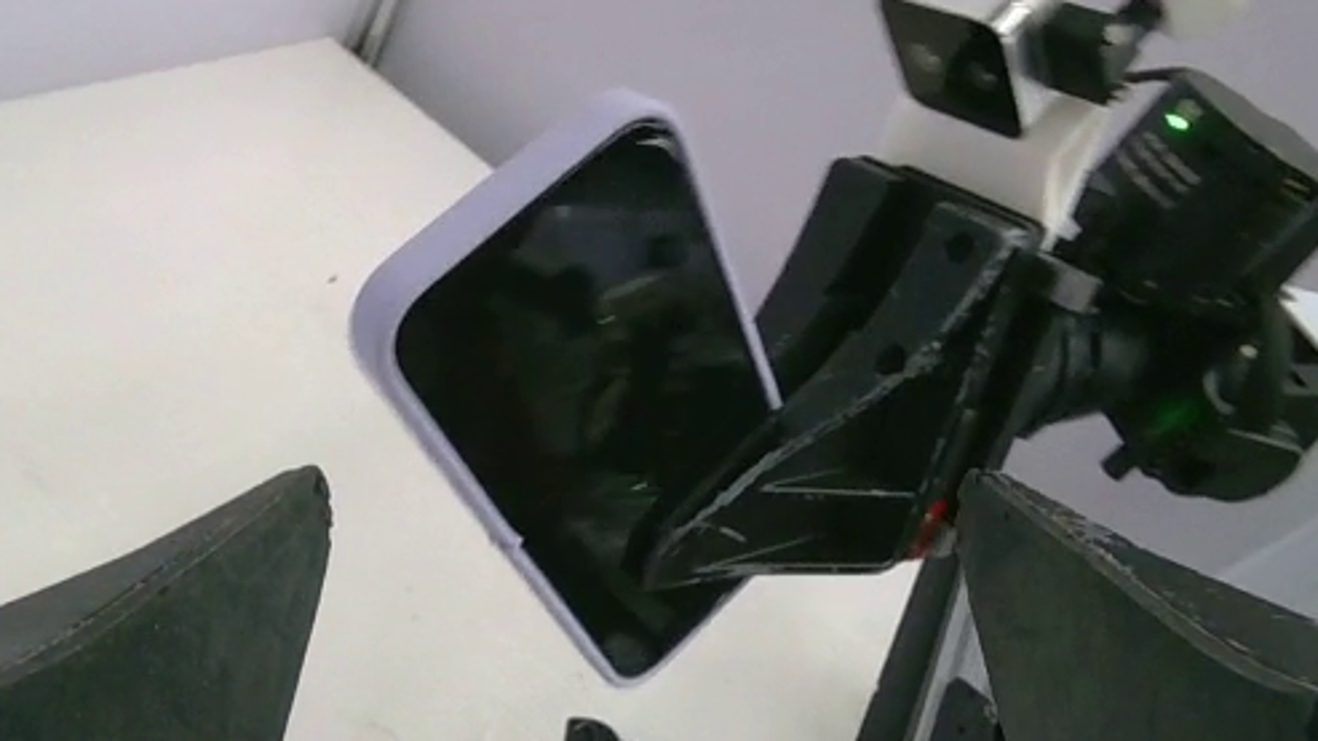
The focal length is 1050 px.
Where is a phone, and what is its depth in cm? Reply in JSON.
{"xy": [560, 335], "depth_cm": 20.3}
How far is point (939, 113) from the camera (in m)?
0.291
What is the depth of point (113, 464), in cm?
54.6
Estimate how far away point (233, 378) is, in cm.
62.6
